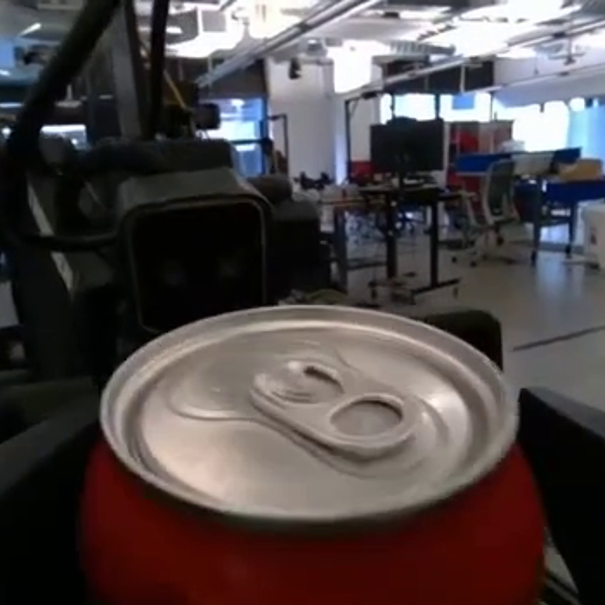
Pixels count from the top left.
[request] How far is the red can at (311, 494) from where the fingertips are?
[reply] Measured at the fingertips, my distance to the red can at (311, 494) is 3.9 centimeters.
